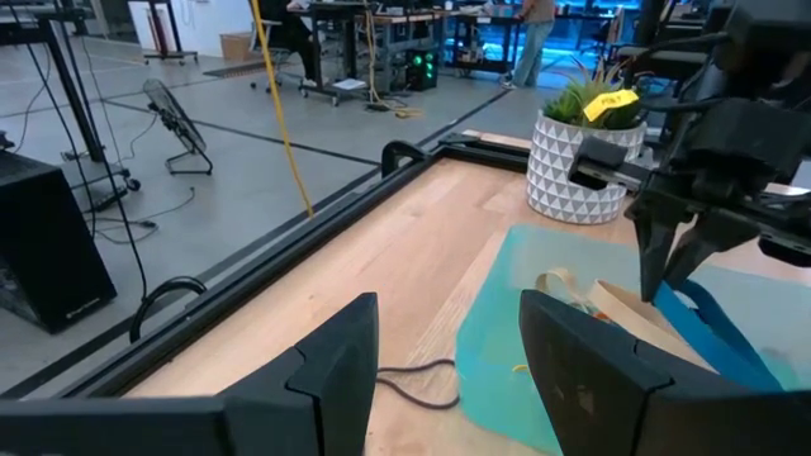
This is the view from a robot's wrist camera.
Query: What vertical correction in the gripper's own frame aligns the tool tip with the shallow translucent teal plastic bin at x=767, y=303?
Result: Move the gripper 10.9 centimeters down.
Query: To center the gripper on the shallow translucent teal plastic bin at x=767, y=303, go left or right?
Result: I'd say right.
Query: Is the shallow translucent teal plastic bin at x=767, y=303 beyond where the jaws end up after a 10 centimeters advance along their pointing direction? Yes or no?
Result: Yes.
